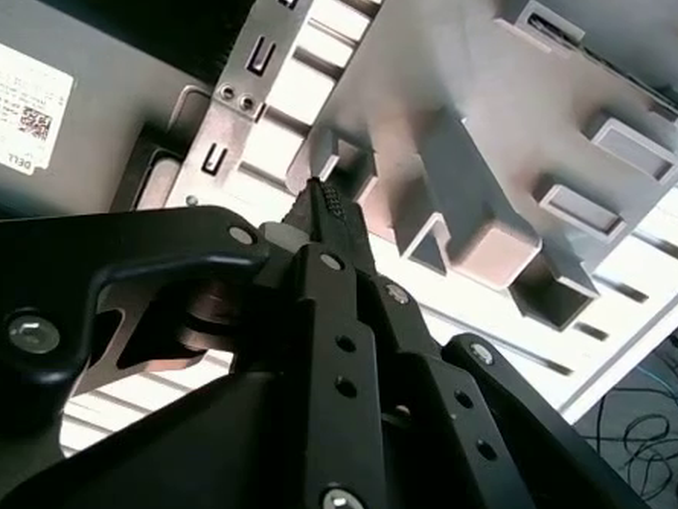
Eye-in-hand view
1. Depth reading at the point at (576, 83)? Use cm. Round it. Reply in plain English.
Approximately 36 centimeters.
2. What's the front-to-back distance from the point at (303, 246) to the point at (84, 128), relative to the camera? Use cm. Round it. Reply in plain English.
8 centimeters, approximately.
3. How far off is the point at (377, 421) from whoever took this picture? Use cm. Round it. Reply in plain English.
About 8 centimeters.
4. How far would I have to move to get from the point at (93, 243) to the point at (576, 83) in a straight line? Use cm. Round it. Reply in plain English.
Just about 33 centimeters.
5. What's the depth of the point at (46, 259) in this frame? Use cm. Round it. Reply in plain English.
It's about 9 centimeters away.
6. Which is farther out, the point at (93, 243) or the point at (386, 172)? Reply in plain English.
The point at (386, 172) is the more distant one.
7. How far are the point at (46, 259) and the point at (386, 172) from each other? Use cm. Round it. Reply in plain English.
The distance is about 31 centimeters.
